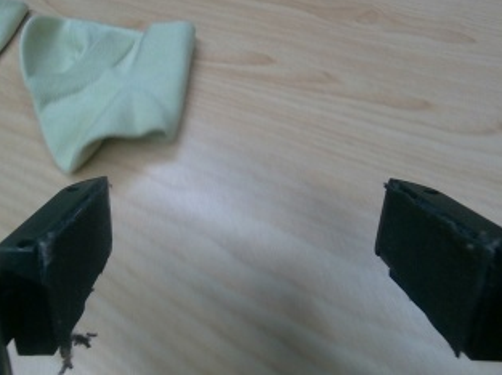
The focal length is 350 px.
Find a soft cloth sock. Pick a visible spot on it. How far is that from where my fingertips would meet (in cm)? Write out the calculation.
Where the fingertips would meet: at (237, 202), depth: about 11.2 cm
Soft cloth sock: at (105, 72), depth: about 20.4 cm
Forward = object depth - fingertip depth = 20.4 - 11.2 = 9.2 cm
Right of the fingertips: about -7.0 cm
Down from the fingertips: about -7.1 cm
Distance = sqrt(forward^2 + right^2 + down^2) = sqrt(9.2^2 + (-7.0)^2 + (-7.1)^2) = 13.6 cm
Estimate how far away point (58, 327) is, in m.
0.069
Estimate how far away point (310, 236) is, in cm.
14.5
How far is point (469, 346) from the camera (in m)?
0.068
